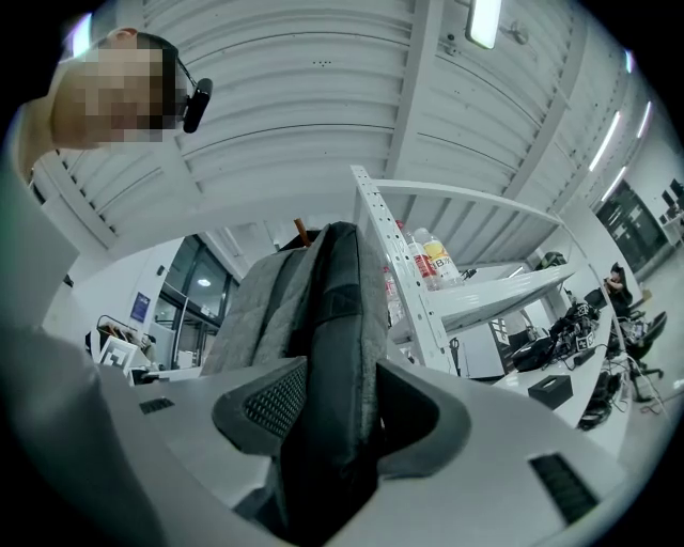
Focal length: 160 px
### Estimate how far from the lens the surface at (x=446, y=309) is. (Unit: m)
Maybe 0.254 metres.

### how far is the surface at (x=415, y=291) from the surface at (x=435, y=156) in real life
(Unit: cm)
Around 179.5 centimetres.

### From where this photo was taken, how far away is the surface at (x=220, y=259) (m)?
It's roughly 4.029 metres from the lens.

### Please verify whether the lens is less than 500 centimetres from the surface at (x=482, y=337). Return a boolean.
True

